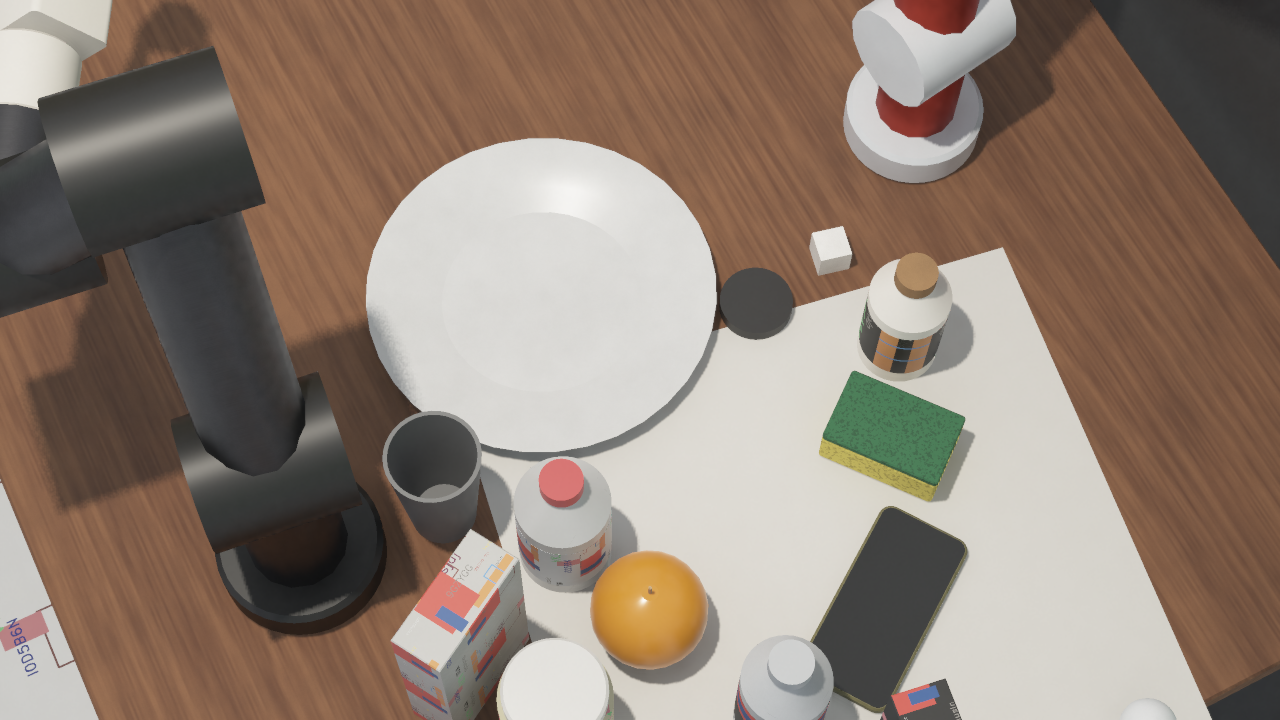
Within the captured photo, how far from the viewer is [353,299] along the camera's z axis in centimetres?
162.1

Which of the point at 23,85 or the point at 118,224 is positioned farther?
the point at 23,85

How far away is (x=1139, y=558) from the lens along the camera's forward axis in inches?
60.63

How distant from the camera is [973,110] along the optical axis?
1.66m

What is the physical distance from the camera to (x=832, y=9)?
1735 millimetres

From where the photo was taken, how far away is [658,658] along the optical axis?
1454mm

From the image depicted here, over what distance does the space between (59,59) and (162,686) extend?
460mm

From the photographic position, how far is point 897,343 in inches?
60.54

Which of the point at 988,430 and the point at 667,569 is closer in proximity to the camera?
the point at 667,569

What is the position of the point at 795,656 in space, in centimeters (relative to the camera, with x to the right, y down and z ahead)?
(10.0, 19.0, 136.7)

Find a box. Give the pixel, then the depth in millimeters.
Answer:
(463,632), 1333 millimeters

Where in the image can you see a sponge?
(891, 435)

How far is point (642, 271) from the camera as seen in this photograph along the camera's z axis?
162.7 cm

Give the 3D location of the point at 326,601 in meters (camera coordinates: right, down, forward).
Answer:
(-0.218, 0.168, 1.484)

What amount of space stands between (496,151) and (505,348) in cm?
16.2

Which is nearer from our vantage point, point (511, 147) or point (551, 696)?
point (551, 696)

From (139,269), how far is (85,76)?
55.8cm

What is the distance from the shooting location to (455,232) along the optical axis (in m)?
1.64

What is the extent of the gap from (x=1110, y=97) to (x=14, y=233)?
35.24 inches
